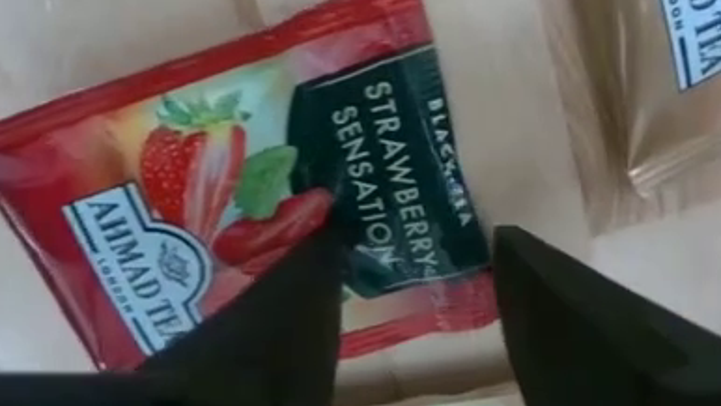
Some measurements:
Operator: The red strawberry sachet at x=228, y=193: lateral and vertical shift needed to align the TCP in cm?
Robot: In its own frame, the gripper should go toward the red strawberry sachet at x=228, y=193 by 3.1 cm to the left and 1.6 cm up.
